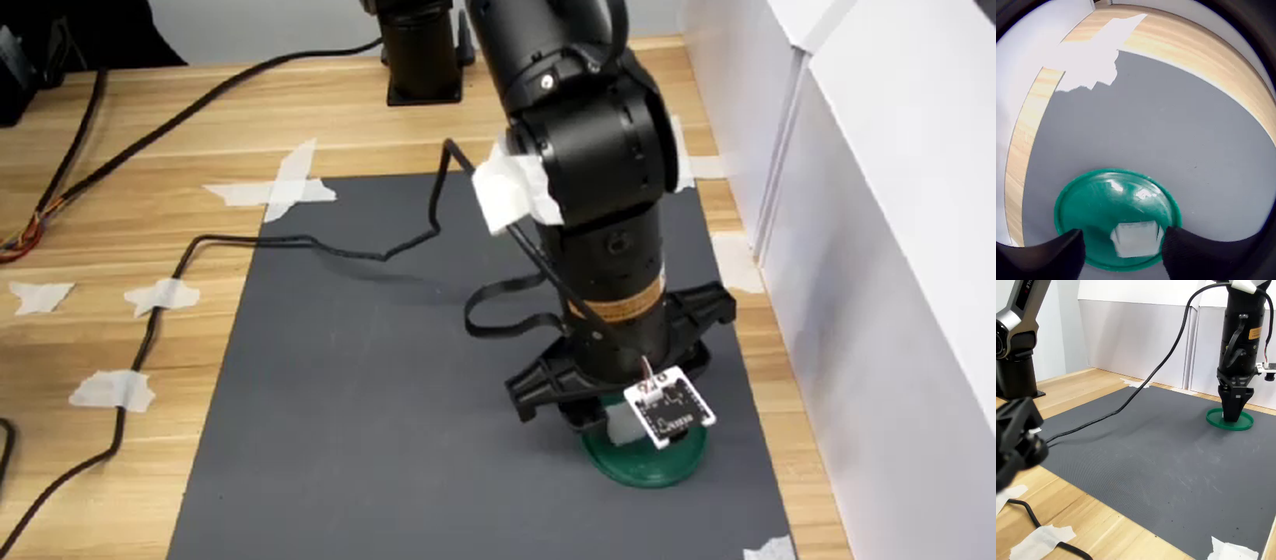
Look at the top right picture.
Distance of the spot at (1179, 105) from the lens in centimeters? A rough figure will do.

~10 centimetres.

Distance of the terminal located at (1136, 238) from the lens in centimeters? A rough figure will do.

~8 centimetres.

Distance of the lid located at (1087, 201) from the lens in centimeters? A rough figure will do.

~9 centimetres.

